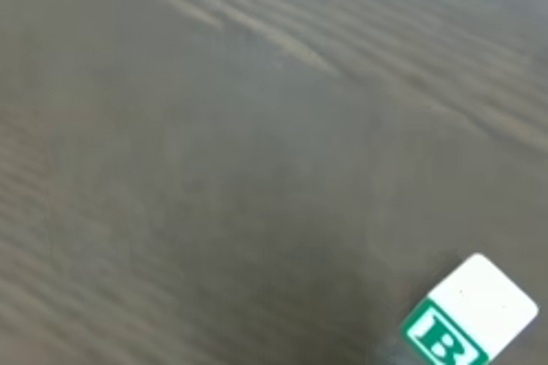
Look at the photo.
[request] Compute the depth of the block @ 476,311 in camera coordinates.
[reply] 9.7 inches
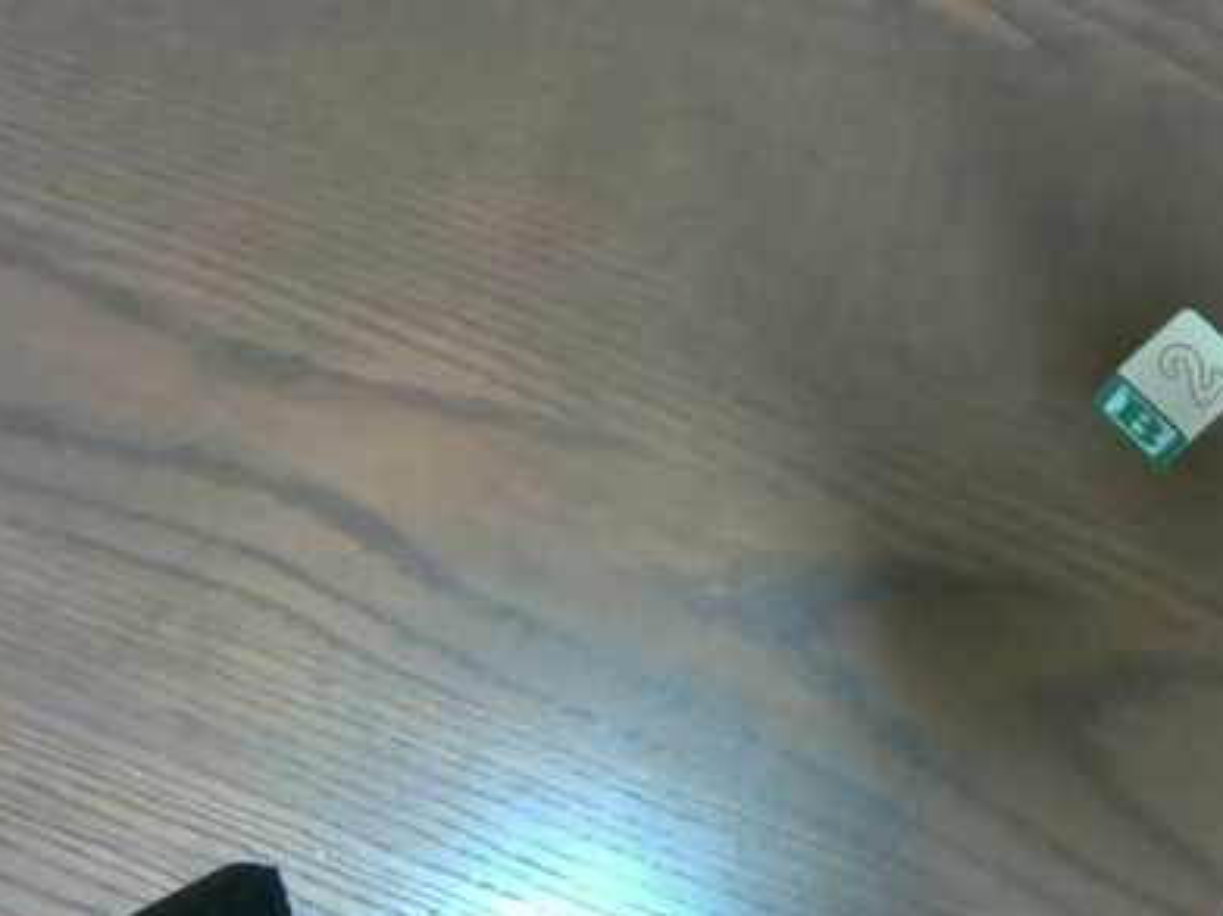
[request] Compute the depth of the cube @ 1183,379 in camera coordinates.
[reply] 11.6 inches
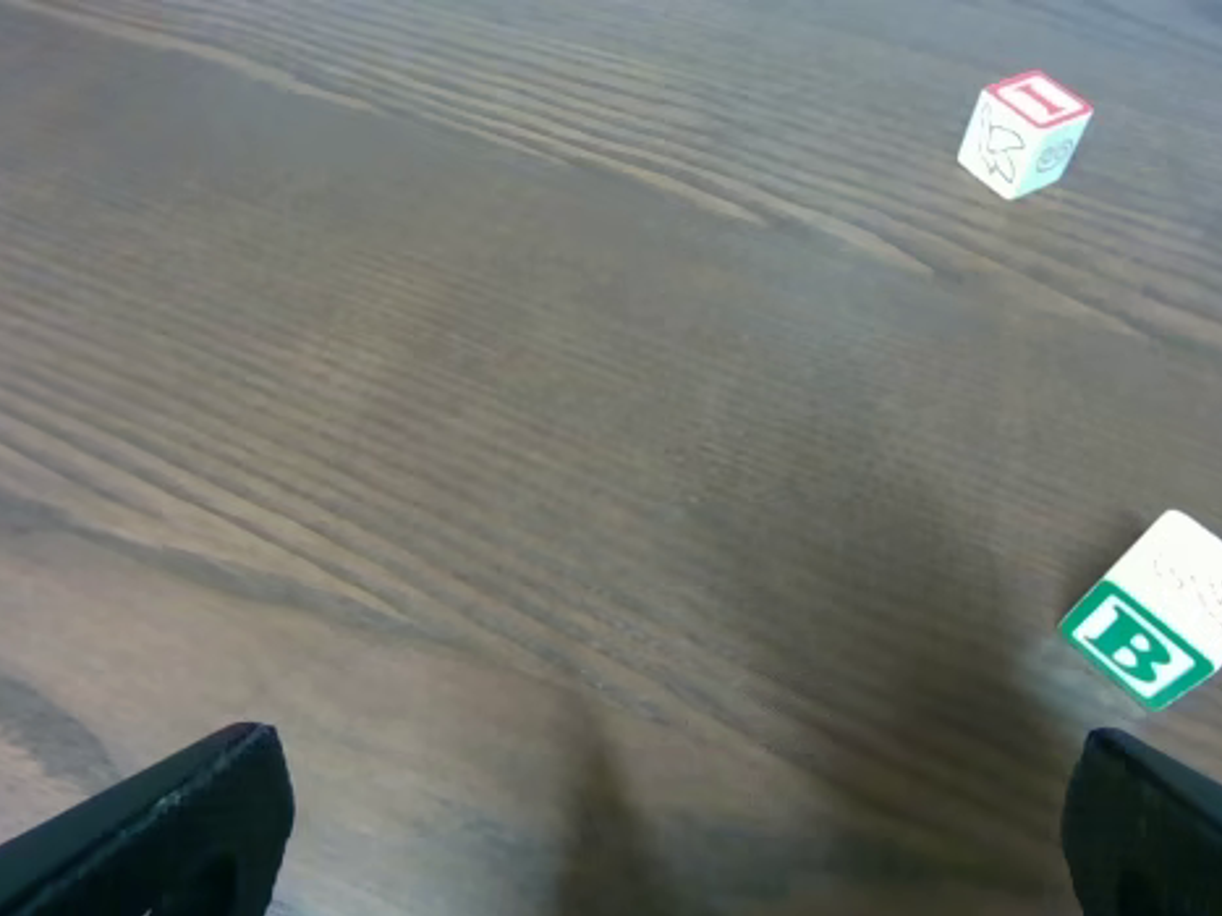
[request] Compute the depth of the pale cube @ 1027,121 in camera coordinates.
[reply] 11.7 inches
